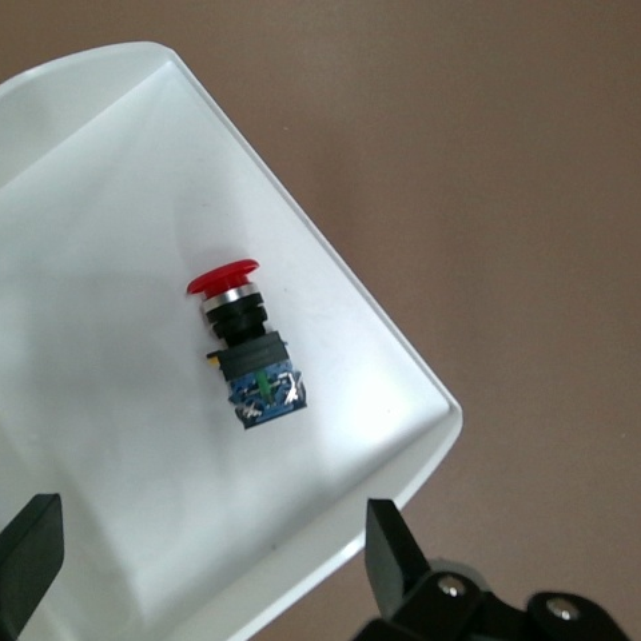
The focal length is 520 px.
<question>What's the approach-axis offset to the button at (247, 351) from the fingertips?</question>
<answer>0.089 meters.</answer>
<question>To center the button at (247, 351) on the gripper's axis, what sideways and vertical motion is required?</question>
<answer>0.009 meters to the right; 0.036 meters up.</answer>
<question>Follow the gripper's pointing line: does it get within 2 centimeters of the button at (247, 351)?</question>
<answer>No.</answer>
